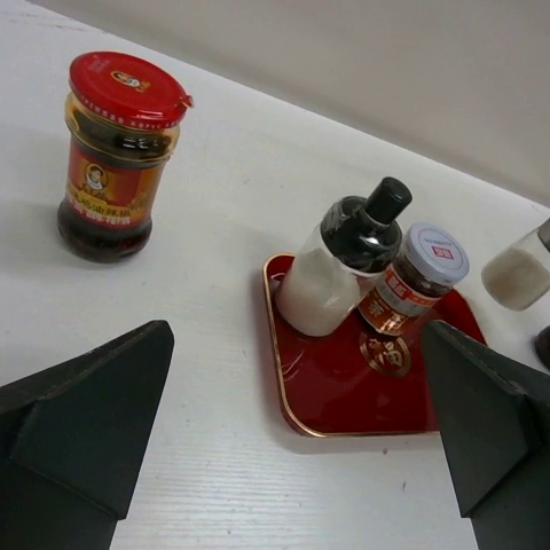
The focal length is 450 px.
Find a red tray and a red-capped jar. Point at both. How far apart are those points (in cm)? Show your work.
Red tray: at (354, 380), depth ≈ 37.0 cm
Red-capped jar: at (125, 105), depth ≈ 24.2 cm
Gap across the image ≈ 22.5 cm
Depth gap = 37.0 - 24.2 = 12.8 cm
Straight-line distance = sqrt(gap across the image^2 + depth gap^2) = sqrt(22.5^2 + 12.8^2) = 25.9 cm
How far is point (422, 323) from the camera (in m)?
0.453
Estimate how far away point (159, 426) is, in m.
0.280
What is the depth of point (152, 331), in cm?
13.6
